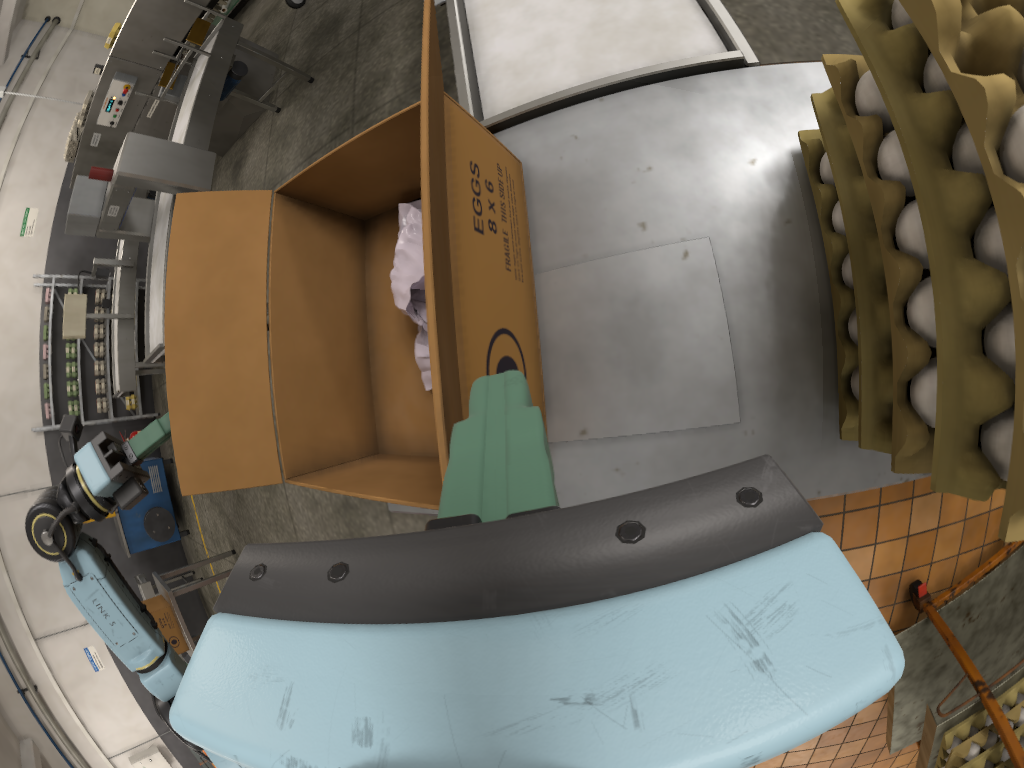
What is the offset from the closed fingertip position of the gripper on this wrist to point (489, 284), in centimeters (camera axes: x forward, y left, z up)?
(16.6, 1.5, 8.6)

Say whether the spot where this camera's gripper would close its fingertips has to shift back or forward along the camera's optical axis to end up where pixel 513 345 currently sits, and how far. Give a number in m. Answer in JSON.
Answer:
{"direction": "forward", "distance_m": 0.200}

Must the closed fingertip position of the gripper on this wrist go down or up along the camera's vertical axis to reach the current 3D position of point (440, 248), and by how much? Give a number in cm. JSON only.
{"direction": "up", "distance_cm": 7.1}

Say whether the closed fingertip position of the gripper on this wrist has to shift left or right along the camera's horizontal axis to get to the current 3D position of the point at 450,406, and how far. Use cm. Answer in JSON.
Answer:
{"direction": "left", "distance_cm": 2.5}

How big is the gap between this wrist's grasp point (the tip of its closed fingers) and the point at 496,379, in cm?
1.1

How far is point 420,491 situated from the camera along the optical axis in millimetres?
327

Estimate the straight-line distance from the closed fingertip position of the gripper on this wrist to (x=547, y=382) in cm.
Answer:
26.3

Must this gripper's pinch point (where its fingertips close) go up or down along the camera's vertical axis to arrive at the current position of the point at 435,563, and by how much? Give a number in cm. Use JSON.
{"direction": "down", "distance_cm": 2.5}

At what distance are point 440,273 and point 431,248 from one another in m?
0.033

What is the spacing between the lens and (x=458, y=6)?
440mm

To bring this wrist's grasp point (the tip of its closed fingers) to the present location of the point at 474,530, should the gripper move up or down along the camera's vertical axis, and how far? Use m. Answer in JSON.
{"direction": "down", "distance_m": 0.020}

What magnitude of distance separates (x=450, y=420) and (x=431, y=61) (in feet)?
0.607

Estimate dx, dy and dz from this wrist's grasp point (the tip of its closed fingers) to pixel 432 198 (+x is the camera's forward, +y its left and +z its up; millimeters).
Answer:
(3, 31, 84)

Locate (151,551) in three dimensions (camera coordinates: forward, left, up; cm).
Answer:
(277.1, 393.8, -183.0)

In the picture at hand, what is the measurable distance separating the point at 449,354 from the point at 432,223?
0.069 meters

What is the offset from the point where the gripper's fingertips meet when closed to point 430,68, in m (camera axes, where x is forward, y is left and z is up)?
(-0.002, 0.037, 0.162)

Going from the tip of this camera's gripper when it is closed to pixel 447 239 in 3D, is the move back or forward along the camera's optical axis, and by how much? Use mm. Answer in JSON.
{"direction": "forward", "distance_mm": 90}

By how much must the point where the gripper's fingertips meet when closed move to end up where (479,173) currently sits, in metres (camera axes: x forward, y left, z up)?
(0.160, 0.025, 0.189)

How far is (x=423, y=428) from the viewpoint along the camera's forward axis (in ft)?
1.583

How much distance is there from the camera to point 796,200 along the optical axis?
0.288 metres
